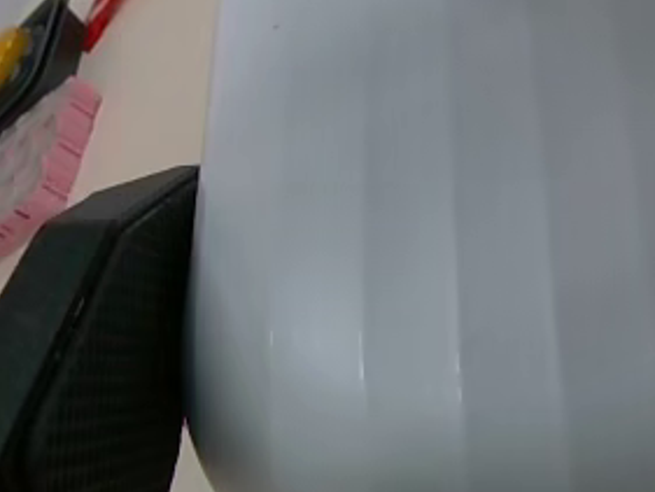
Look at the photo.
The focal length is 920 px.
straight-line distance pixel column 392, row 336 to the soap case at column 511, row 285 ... 1.0 cm
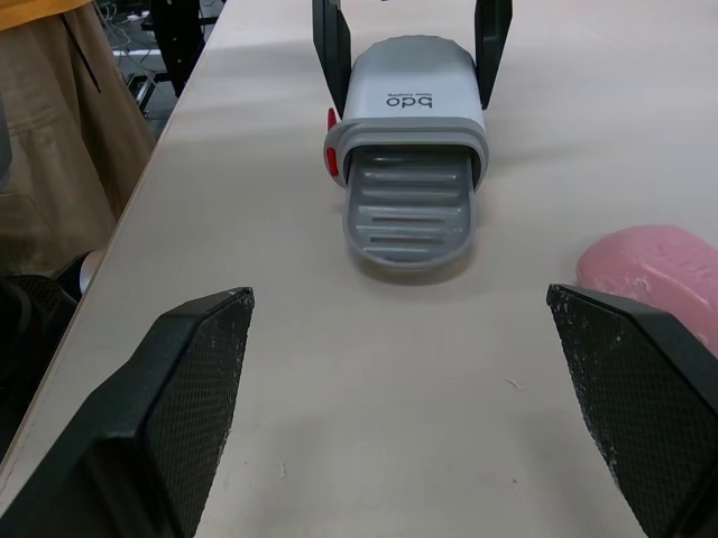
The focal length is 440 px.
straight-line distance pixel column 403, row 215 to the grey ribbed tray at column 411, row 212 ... 0.4 cm
